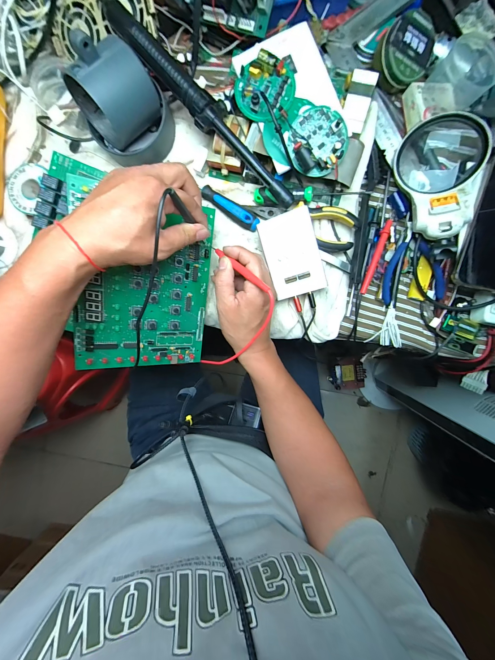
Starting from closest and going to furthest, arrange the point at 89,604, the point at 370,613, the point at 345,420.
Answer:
the point at 89,604 → the point at 370,613 → the point at 345,420

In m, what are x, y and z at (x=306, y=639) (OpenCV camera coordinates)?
(0.041, 0.216, 0.176)

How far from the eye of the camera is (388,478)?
103.6 centimetres

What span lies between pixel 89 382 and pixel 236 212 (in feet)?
3.249

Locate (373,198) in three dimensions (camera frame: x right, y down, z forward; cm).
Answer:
(17.1, -17.8, 34.2)

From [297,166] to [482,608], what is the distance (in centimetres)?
124.9

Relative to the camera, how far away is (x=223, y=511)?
0.276m

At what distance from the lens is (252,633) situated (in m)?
0.175

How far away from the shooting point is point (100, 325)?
31.0 centimetres

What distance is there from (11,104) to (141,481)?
1.806ft

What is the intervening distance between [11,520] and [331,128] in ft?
5.571

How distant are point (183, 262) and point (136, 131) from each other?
0.576ft

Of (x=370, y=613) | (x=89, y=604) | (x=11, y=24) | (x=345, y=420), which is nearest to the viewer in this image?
(x=89, y=604)

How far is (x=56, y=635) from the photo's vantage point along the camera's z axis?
0.162 m

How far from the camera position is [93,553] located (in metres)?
0.197

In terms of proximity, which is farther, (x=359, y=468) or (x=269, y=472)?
(x=359, y=468)

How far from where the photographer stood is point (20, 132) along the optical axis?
0.375 m

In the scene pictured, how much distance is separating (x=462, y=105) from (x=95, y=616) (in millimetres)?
630

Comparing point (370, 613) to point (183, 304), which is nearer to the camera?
point (370, 613)

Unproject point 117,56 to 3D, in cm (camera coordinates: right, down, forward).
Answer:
(-13.9, -29.2, 26.9)

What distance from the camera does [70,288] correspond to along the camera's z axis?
0.725ft

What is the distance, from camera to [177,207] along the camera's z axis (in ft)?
0.797

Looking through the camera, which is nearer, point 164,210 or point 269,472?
point 164,210
